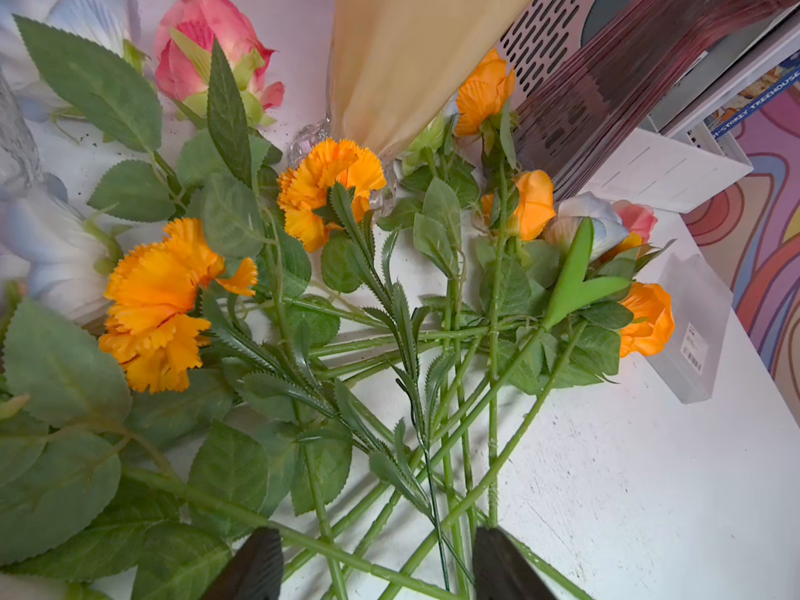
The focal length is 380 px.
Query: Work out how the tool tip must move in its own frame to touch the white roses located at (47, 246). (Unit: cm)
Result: left 13 cm, then up 5 cm, then forward 9 cm
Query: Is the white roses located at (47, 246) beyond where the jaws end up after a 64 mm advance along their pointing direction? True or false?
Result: true
